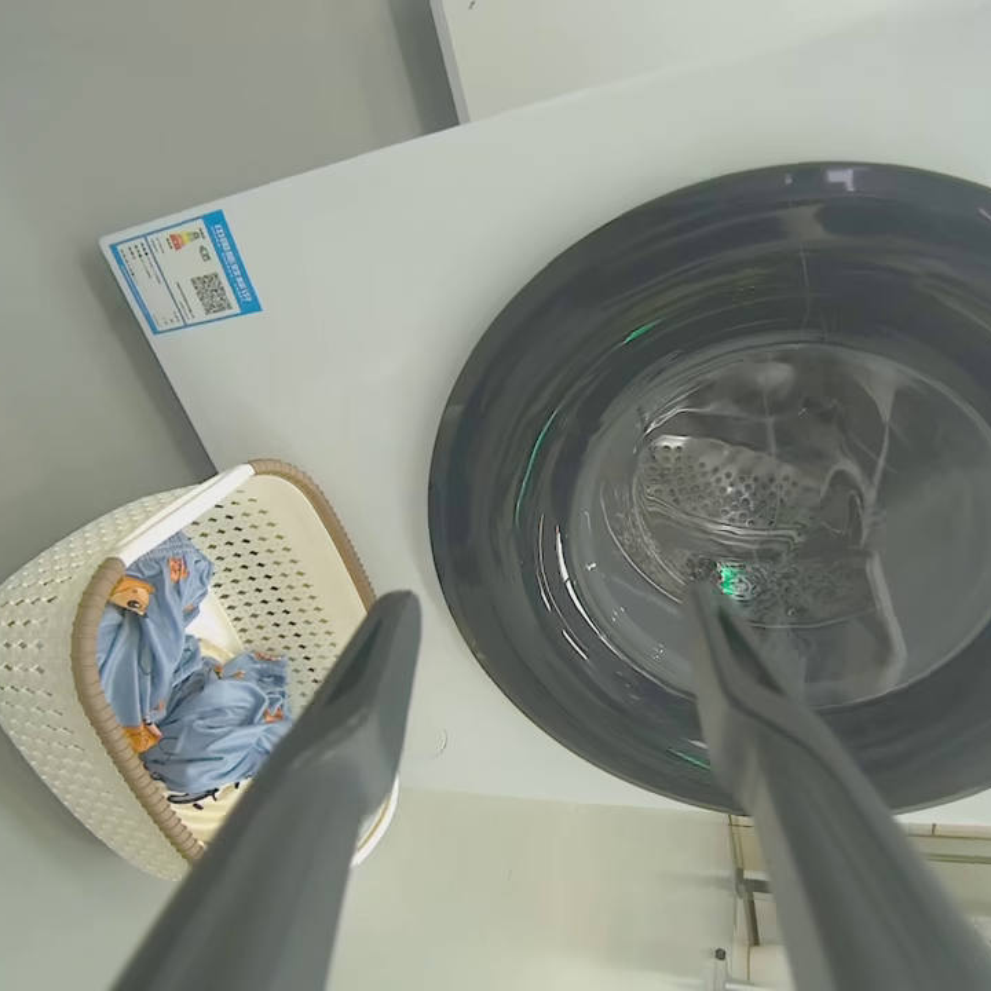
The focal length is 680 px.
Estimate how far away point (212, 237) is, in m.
0.464
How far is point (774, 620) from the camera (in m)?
0.565
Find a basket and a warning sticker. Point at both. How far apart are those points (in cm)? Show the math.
Basket: pixel (292, 596), depth ≈ 58.4 cm
Warning sticker: pixel (182, 270), depth ≈ 48.0 cm
Gap in the image plane ≈ 24.8 cm
Depth gap = 58.4 - 48.0 = 10.4 cm
Straight-line distance = √(gap in the image plane² + depth gap²) = √(24.8² + 10.4²) = 26.9 cm
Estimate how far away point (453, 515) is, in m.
0.500
